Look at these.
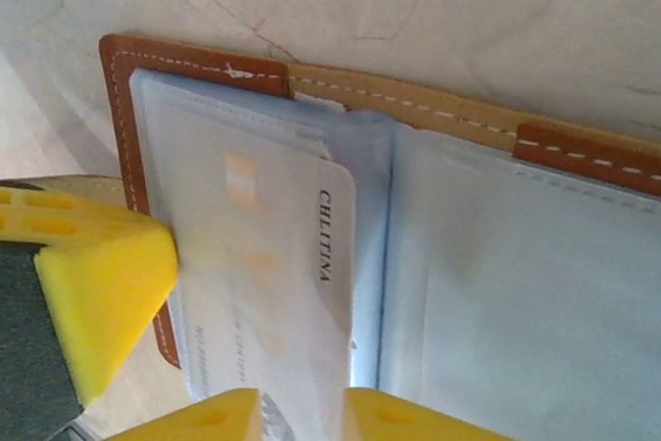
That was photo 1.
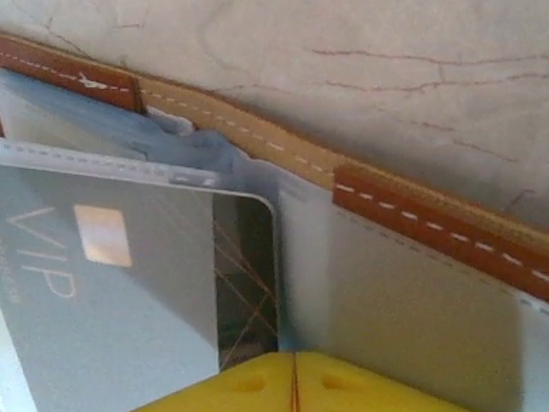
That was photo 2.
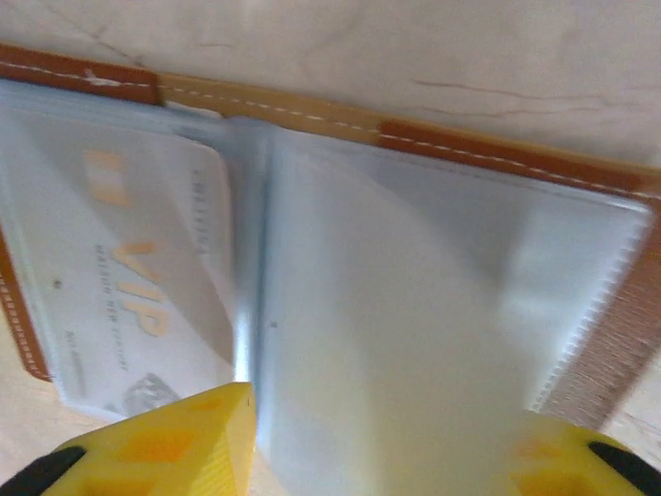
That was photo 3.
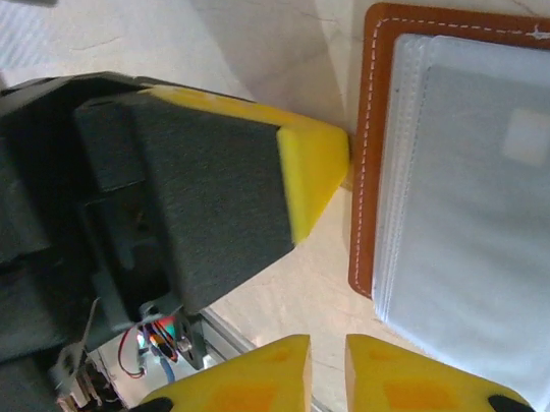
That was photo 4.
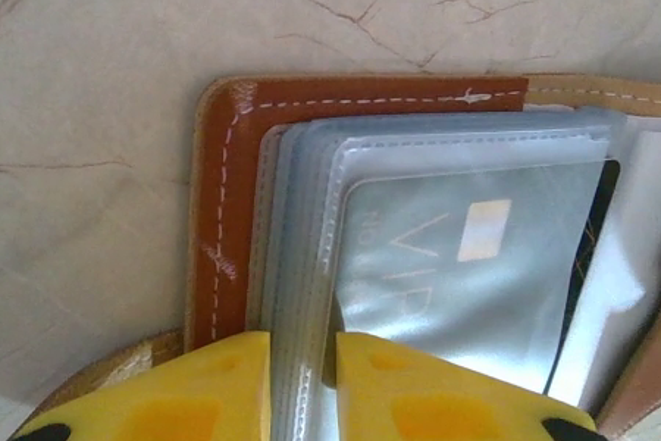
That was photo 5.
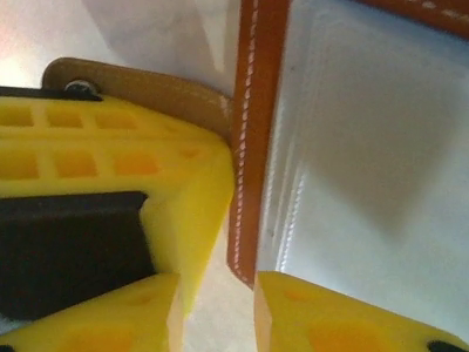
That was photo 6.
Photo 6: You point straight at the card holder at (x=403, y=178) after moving 2.9cm right and 3.2cm up.
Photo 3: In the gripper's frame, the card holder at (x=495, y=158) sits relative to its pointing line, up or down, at 5.5cm up.
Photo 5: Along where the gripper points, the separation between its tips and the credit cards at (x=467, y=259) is 0.9cm.
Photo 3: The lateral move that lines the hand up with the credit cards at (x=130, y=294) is 5.1cm left.
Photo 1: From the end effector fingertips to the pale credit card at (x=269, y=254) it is 3.1cm.
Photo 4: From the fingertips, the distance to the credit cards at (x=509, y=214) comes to 5.5cm.
